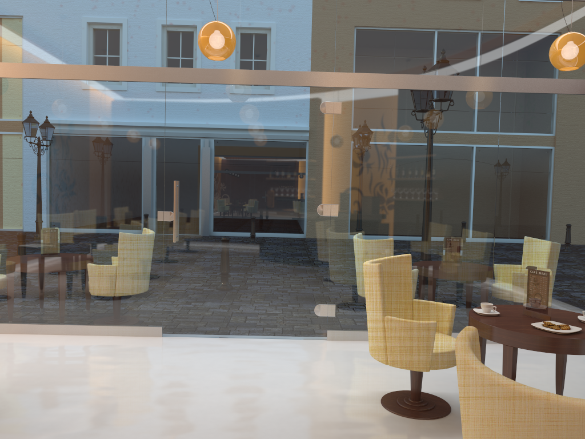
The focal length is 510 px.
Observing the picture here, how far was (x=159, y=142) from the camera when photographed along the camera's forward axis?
194 inches

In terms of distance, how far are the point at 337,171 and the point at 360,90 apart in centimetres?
82

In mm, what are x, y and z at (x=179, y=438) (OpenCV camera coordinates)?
(-668, 1287, 2984)

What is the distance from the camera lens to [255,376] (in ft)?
13.1

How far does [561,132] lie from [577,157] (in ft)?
0.97

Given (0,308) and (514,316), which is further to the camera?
(0,308)

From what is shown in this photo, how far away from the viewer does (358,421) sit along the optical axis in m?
3.26

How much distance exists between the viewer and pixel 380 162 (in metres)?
4.99

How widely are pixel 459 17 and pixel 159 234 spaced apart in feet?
11.8

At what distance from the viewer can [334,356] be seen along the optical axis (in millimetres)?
4567

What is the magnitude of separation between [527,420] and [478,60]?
4.40 metres

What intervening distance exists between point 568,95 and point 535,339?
3111mm

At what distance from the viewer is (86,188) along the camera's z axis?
4953 mm

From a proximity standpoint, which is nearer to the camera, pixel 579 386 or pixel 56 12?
pixel 579 386

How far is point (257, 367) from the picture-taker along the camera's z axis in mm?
4216

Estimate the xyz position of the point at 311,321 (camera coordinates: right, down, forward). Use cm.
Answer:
(19, 102, 506)

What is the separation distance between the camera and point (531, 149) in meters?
5.00

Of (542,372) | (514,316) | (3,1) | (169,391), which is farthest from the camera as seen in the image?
(3,1)

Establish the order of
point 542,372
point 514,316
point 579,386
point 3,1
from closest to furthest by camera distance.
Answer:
point 514,316 → point 579,386 → point 542,372 → point 3,1

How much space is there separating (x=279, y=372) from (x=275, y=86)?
2668mm

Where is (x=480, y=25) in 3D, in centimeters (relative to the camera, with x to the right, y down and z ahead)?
(183, -189, 493)

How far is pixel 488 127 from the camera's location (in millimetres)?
4985

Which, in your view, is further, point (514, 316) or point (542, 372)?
point (542, 372)
